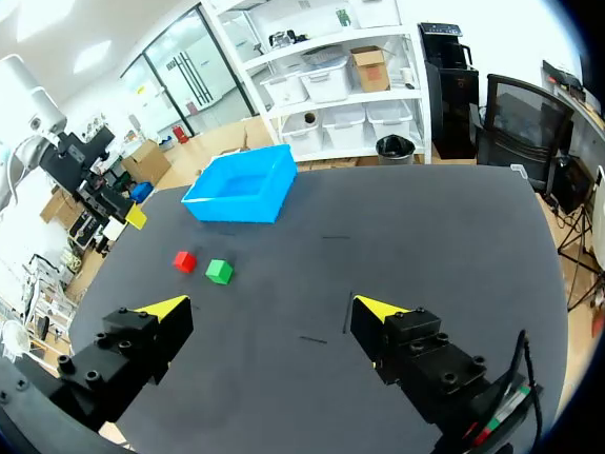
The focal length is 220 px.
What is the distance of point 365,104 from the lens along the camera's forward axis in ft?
4.65

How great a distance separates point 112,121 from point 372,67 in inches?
187.06

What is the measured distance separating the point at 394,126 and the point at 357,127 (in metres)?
0.25

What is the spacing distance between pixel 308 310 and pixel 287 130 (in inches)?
61.39

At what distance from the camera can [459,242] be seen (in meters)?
0.26

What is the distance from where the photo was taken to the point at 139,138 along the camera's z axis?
3.20 m

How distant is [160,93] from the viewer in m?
3.07

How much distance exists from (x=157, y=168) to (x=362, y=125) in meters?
2.83

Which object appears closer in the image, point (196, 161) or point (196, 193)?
point (196, 193)

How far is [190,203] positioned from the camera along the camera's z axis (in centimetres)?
44.0

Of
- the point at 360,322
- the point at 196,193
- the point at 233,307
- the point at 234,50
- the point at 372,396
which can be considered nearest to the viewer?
the point at 360,322

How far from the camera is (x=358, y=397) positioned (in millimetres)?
187

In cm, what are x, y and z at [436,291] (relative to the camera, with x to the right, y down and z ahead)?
(17.1, 8.1, 23.7)

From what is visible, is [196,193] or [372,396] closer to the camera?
[372,396]

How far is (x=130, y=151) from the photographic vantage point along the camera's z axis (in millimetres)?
2903

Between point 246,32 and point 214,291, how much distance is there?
3.62m

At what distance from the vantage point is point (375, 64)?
980 millimetres

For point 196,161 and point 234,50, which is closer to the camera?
point 234,50

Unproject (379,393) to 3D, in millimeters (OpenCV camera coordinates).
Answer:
(89, 181, 183)

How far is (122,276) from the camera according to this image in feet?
1.50

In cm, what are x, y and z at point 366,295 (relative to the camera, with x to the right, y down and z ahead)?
(8.4, 8.8, 27.0)

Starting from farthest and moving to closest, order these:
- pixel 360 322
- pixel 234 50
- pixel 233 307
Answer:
pixel 234 50 > pixel 233 307 > pixel 360 322

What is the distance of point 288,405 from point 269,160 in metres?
0.47
